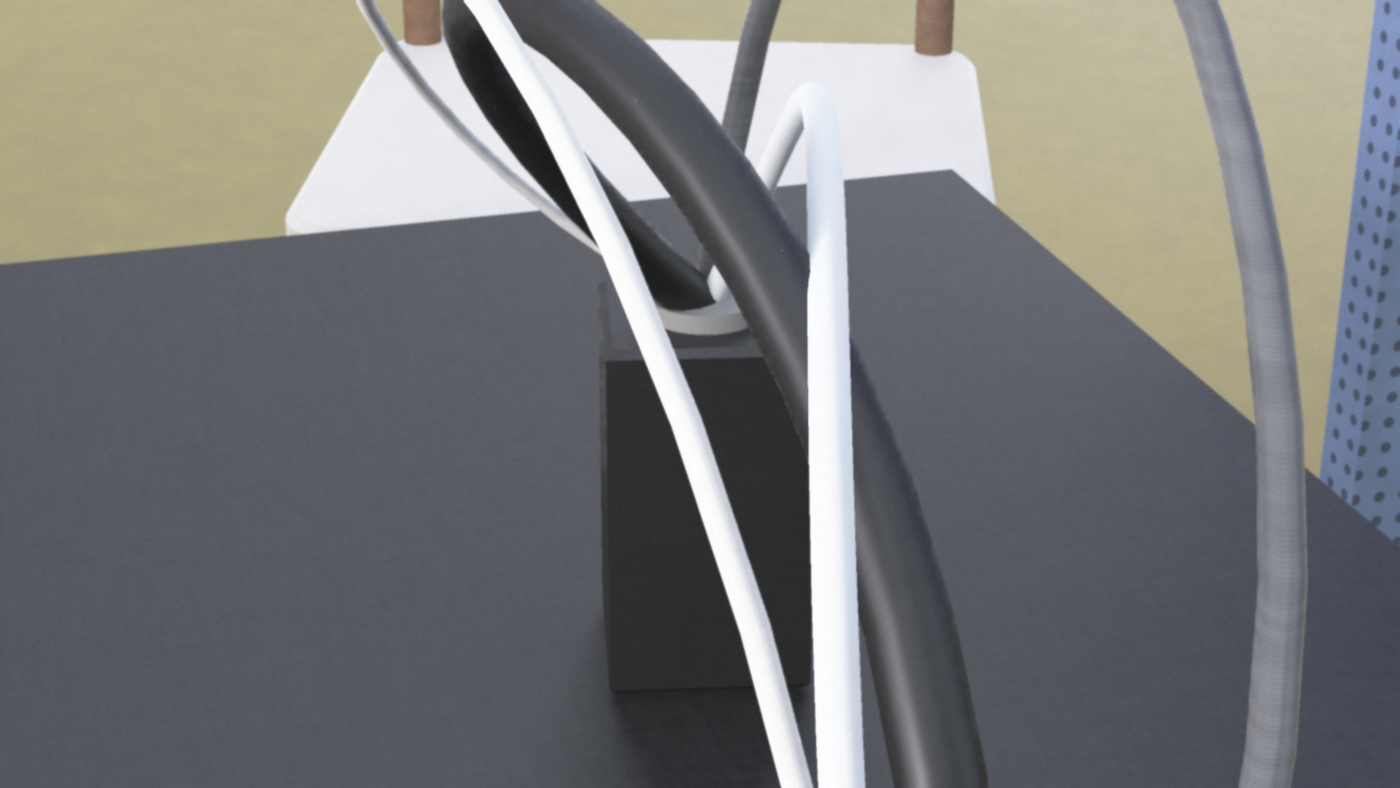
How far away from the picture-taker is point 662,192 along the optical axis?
1589 millimetres

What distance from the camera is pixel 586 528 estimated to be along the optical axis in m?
0.76

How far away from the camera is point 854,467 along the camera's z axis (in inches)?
14.20

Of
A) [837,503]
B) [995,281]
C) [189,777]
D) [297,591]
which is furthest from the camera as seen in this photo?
[995,281]

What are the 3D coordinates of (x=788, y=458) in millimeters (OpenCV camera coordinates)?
(23, 16, 644)

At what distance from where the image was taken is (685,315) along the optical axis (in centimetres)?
63.8

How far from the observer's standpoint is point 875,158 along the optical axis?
165.0cm

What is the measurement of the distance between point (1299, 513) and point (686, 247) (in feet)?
1.94

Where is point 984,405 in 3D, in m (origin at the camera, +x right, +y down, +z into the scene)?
(0.094, 0.004, 0.839)

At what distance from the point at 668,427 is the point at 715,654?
0.222 ft

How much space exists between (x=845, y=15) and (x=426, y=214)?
2141 mm

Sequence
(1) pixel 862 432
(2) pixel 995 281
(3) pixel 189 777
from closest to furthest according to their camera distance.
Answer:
(1) pixel 862 432 < (3) pixel 189 777 < (2) pixel 995 281

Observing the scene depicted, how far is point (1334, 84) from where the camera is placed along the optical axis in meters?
3.33

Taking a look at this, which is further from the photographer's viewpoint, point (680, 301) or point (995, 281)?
point (995, 281)

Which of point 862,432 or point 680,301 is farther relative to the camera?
point 680,301

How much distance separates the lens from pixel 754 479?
64.6cm

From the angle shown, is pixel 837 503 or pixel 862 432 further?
pixel 862 432

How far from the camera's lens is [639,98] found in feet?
1.32

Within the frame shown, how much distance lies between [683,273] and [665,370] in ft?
1.14

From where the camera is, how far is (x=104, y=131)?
3129mm

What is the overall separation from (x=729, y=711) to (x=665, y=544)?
4.9 cm

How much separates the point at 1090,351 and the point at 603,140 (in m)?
0.84

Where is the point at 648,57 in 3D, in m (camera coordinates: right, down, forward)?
(-0.008, -0.055, 0.410)
